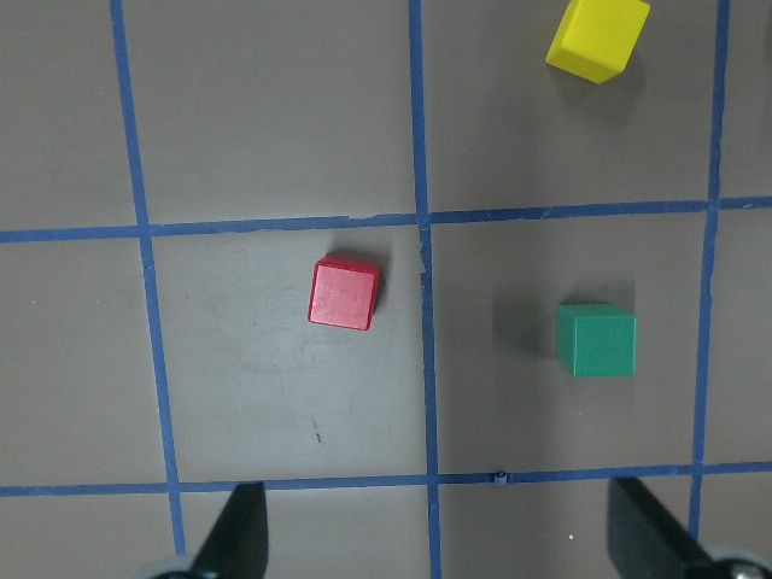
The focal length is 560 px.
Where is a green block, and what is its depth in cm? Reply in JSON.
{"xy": [596, 334], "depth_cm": 43.2}
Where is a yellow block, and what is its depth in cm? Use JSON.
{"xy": [598, 30], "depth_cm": 39.6}
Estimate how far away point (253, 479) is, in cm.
51.4
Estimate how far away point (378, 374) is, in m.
0.49
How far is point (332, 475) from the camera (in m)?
0.51
